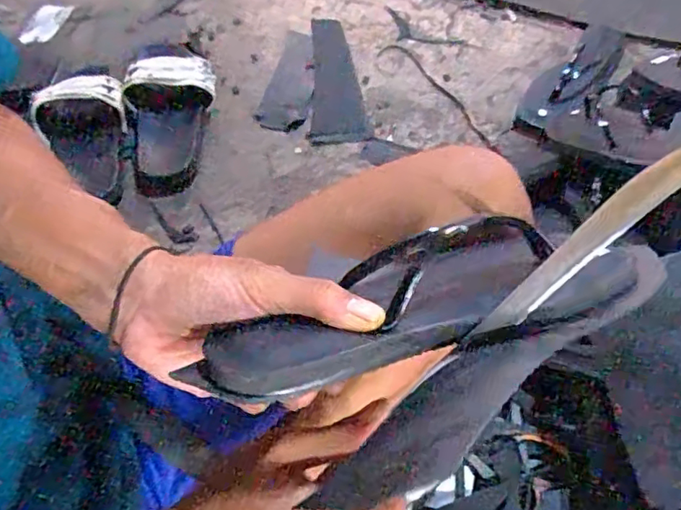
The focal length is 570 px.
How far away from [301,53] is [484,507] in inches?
26.96

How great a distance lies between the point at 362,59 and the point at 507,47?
23.5 centimetres

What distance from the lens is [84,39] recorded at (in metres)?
0.924

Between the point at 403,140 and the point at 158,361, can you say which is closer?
the point at 158,361

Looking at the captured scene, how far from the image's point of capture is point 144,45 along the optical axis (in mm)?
914

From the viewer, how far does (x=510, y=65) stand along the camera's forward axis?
0.868 m

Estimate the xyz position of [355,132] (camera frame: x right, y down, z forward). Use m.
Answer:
(0.021, -0.170, 0.790)

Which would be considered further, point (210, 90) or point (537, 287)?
point (210, 90)

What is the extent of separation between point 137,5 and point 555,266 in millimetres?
906

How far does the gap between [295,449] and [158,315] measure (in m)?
0.099

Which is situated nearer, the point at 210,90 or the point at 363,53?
the point at 210,90

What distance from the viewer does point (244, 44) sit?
88.7cm

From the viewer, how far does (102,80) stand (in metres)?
0.779

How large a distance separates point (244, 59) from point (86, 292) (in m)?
0.652

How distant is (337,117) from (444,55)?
0.224 m

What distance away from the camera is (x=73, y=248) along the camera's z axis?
30.6cm

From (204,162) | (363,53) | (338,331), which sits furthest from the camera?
(363,53)

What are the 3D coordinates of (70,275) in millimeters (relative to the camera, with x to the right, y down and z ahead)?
(-142, 11, 304)

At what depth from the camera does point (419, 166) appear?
74.2 centimetres

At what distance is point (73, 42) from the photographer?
0.922 metres

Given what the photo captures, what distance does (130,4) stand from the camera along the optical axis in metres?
0.946

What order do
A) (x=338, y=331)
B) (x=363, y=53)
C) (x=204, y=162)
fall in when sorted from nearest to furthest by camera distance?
(x=338, y=331)
(x=204, y=162)
(x=363, y=53)

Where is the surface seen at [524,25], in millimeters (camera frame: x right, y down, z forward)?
(299, -374, 914)
